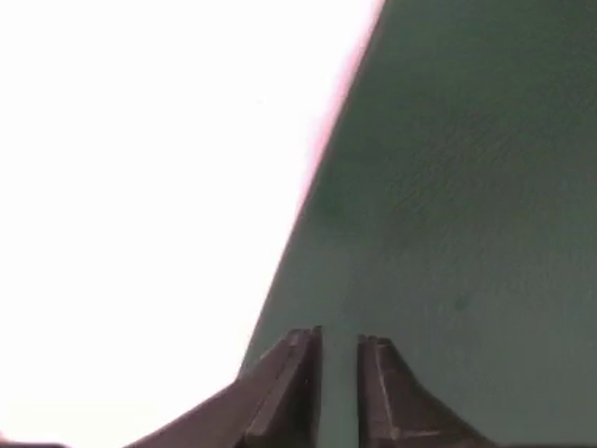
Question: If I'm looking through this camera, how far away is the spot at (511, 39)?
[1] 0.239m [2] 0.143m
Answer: 2

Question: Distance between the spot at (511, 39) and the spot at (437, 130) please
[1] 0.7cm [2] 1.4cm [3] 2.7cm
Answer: 3

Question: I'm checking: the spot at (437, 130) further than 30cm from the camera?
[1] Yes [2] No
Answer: 2

